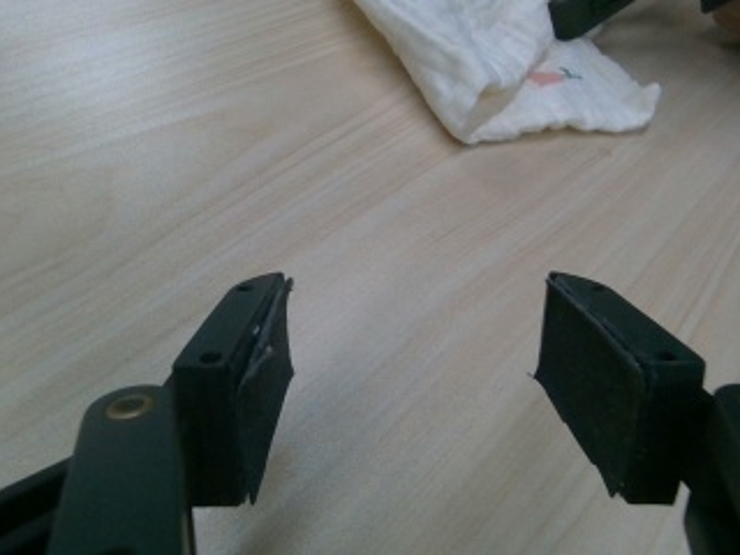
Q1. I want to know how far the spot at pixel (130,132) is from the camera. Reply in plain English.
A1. That's 177mm.

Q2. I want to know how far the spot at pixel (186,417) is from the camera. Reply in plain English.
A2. That's 69mm.

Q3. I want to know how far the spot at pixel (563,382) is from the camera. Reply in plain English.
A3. That's 92mm.

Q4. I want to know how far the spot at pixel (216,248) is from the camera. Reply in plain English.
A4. That's 159mm.

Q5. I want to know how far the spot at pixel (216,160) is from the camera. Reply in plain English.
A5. That's 178mm.

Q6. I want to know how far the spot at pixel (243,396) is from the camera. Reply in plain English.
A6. That's 72mm.

